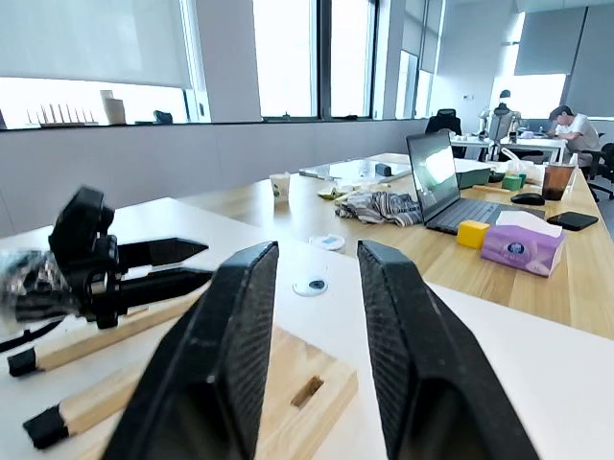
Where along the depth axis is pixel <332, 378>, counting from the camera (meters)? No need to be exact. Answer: about 0.28 m
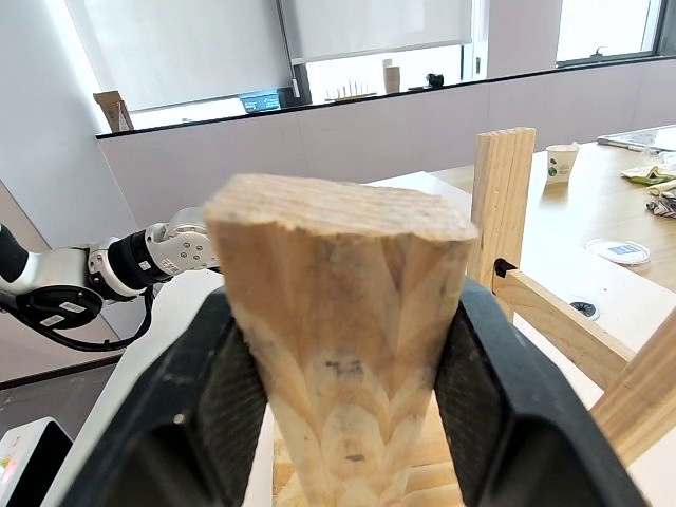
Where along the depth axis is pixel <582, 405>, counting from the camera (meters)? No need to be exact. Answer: about 0.05 m
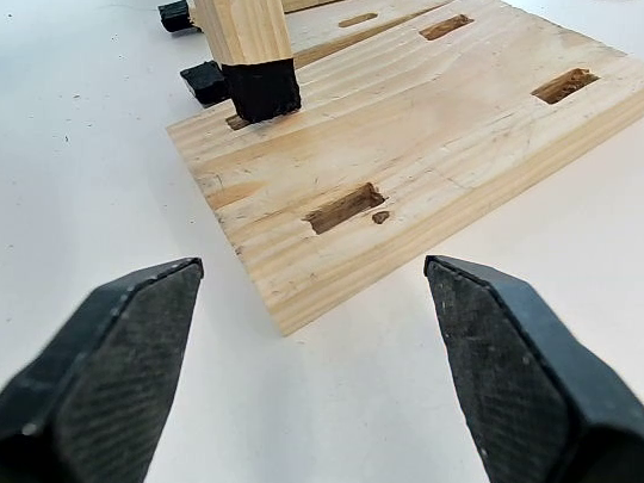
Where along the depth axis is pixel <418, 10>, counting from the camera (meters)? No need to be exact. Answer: about 0.26 m
